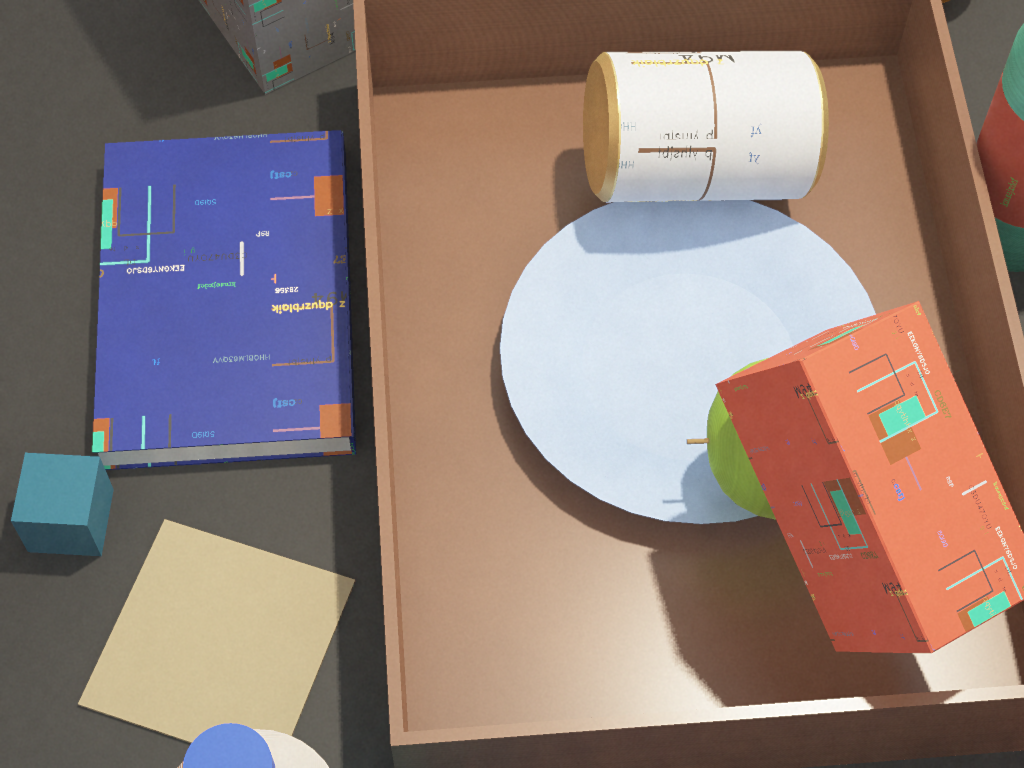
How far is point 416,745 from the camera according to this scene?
772 millimetres

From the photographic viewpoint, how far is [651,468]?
902 millimetres

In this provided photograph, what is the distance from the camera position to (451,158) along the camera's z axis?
1000mm

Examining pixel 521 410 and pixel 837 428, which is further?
pixel 521 410

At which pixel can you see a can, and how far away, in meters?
(704, 126), 0.907 meters

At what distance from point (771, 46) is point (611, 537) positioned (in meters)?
0.300

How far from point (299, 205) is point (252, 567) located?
19.6 centimetres

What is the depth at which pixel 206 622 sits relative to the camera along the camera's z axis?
0.873 metres

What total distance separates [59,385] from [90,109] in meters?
0.171

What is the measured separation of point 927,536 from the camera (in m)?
0.745

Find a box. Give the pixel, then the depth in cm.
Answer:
(880, 484), 74.1 cm

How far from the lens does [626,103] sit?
2.959ft

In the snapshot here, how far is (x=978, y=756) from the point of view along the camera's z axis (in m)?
0.845

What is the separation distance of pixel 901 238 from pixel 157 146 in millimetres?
391

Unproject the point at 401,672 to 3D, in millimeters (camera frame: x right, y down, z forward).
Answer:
(-47, 123, 803)

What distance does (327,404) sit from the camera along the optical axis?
0.909 metres

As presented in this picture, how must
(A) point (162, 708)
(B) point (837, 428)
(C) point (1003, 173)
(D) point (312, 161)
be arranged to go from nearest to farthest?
1. (B) point (837, 428)
2. (A) point (162, 708)
3. (C) point (1003, 173)
4. (D) point (312, 161)

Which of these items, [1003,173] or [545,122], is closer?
[1003,173]

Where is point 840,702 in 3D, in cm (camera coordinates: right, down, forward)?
(13.6, 13.2, 77.9)
